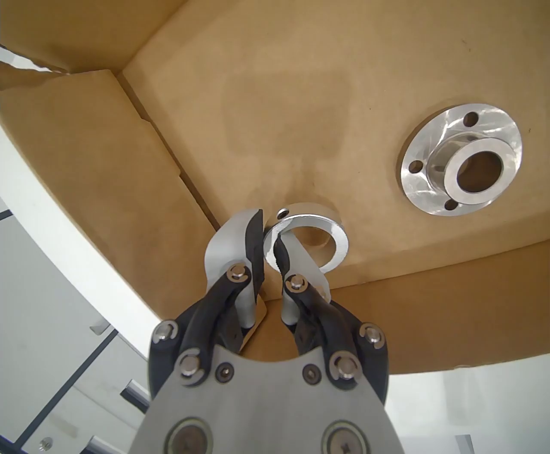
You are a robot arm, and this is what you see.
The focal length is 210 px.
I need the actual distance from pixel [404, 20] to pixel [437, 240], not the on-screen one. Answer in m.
0.116
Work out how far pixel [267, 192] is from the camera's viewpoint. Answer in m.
0.136
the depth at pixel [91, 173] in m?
0.105
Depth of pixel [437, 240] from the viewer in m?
0.123
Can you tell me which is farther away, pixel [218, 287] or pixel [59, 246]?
pixel [59, 246]
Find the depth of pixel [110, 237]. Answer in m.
0.108
